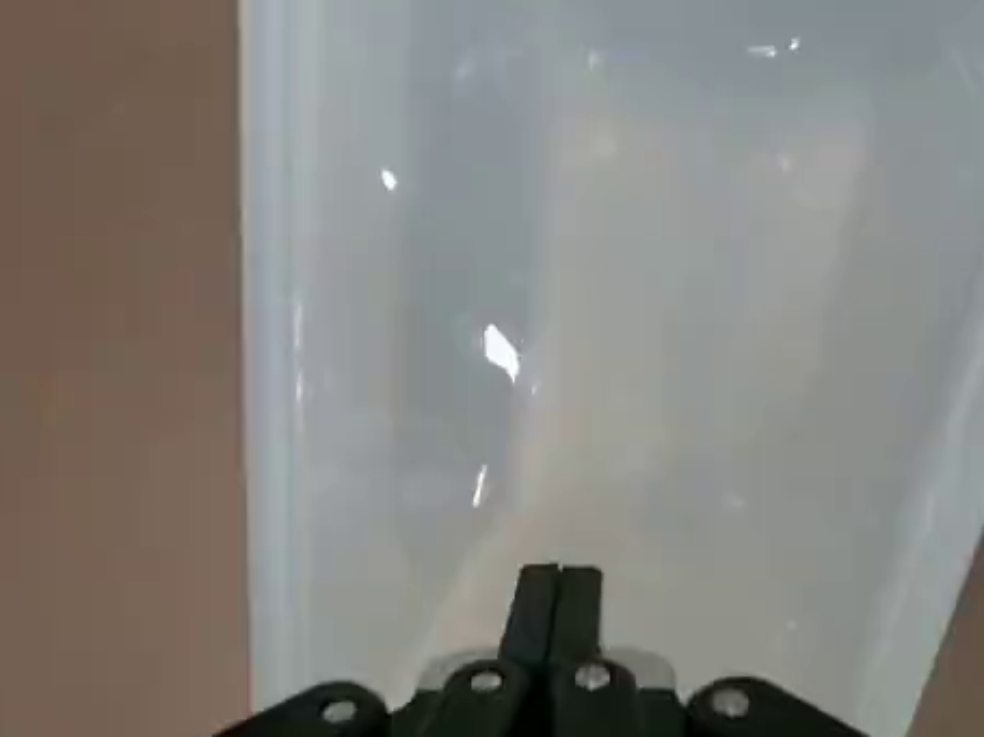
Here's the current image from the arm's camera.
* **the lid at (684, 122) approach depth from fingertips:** 4.2 inches.
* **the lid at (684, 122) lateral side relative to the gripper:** Right.
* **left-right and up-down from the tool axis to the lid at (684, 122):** Right by 1.2 inches / up by 3.9 inches.
